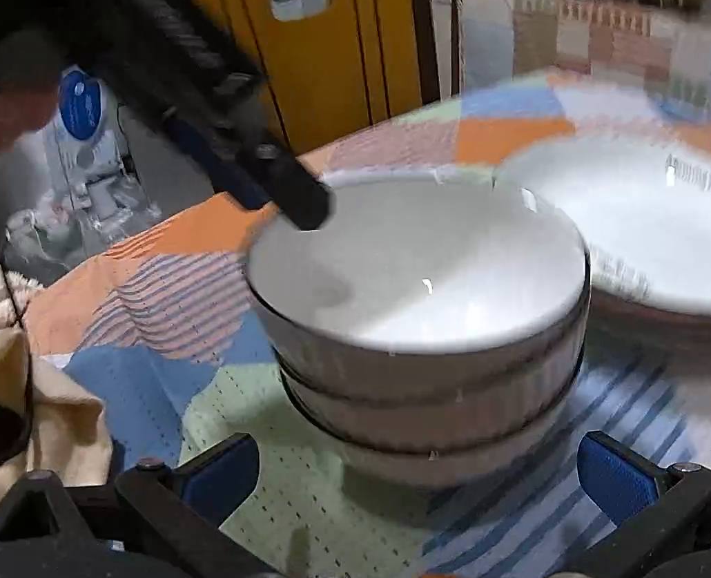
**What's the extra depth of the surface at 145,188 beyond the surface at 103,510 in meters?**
1.341 m.

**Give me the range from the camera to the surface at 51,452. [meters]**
0.230 m.

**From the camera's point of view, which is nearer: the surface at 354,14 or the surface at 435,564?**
The surface at 435,564.

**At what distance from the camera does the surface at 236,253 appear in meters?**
0.394 m.

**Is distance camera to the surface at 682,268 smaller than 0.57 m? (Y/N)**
Y.

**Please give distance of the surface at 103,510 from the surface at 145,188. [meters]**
1.498 m.

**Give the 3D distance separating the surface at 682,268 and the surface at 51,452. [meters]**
0.374 m.

